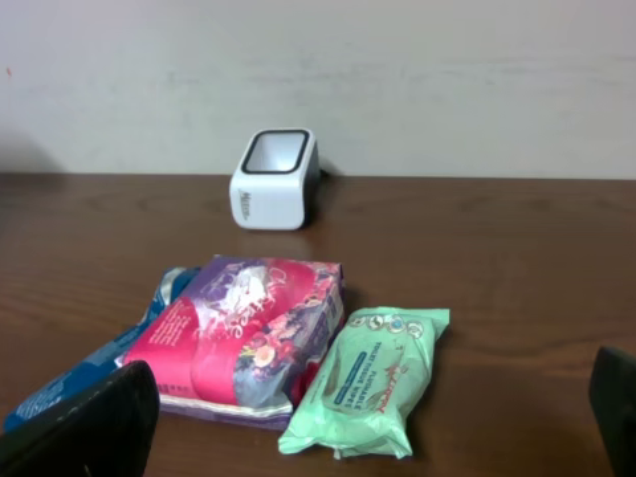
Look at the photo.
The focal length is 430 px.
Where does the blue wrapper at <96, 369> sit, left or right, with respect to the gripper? Left!
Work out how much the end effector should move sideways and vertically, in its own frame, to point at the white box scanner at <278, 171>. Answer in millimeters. In the gripper's own frame, pointing the fingers straight at the white box scanner at <278, 171> calls for a shift of 99mm to the left and 62mm down.
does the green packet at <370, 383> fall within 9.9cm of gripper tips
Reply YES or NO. NO
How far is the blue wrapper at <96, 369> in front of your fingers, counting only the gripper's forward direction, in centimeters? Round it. 15cm from the fingertips.
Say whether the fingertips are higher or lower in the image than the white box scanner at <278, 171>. The fingertips are lower in the image.
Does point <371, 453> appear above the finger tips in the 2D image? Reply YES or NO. NO.
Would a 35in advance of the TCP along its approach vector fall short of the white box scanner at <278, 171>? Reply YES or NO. NO
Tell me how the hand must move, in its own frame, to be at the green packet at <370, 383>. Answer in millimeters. The TCP reaches the green packet at <370, 383> after a tool-frame translation of 3mm to the right, 122mm down and 133mm forward.
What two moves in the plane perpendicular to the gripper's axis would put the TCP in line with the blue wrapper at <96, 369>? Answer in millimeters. The alignment correction needed for the blue wrapper at <96, 369> in the gripper's own frame is 185mm to the left and 132mm down.
